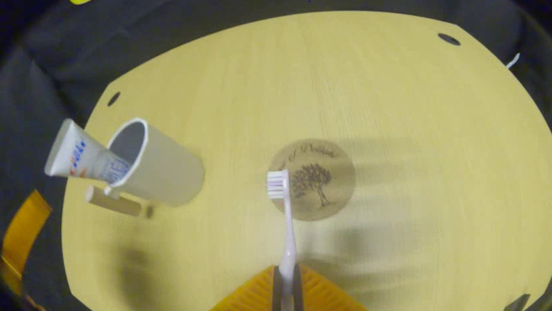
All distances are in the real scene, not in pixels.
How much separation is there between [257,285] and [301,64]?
333 millimetres

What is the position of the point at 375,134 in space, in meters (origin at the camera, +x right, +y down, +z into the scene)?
(0.119, -0.032, 0.231)

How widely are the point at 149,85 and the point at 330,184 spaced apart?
0.463m

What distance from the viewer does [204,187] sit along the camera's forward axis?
0.832 feet

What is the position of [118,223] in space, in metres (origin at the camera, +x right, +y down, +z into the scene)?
(-0.278, 0.122, 0.273)

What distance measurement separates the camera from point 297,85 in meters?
0.289

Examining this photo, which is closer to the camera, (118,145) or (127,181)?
(127,181)

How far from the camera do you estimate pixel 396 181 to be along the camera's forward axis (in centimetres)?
19.9

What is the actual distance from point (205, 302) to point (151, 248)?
0.390 ft

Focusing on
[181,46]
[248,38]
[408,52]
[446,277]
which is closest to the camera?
[446,277]

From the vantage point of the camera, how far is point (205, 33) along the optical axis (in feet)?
1.478

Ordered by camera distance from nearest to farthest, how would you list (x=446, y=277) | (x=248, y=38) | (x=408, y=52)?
(x=446, y=277)
(x=408, y=52)
(x=248, y=38)

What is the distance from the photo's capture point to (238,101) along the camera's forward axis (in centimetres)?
30.1

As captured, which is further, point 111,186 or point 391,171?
point 391,171

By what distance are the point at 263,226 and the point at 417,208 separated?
6.70 inches

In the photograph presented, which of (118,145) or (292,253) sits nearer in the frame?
(292,253)

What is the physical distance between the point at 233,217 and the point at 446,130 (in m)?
0.299

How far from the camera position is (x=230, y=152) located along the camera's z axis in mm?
266

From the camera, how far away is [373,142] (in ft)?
0.744

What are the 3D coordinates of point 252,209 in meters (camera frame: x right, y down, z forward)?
(-0.027, 0.068, 0.225)

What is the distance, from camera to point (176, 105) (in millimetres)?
335

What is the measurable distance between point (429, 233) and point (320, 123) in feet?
0.641

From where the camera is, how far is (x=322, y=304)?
0.081 meters
